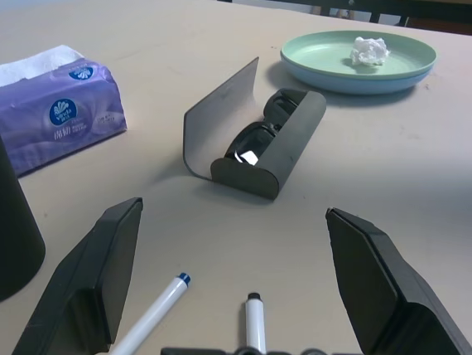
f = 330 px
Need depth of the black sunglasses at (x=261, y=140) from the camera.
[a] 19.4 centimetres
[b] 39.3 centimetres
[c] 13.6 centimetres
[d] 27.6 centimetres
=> d
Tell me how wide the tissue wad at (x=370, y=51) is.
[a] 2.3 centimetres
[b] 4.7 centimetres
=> b
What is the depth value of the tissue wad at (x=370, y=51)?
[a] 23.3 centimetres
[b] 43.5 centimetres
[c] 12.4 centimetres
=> b
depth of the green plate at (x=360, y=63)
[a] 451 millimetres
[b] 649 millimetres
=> a
